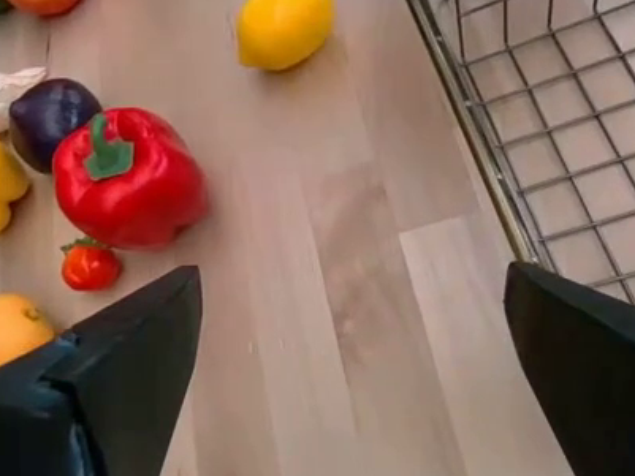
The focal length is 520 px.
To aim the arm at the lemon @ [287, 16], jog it two centimetres left and six centimetres up.
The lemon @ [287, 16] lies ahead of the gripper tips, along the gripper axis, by twenty-four centimetres.
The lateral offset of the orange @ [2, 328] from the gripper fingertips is nineteen centimetres left.
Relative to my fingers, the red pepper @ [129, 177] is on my left.
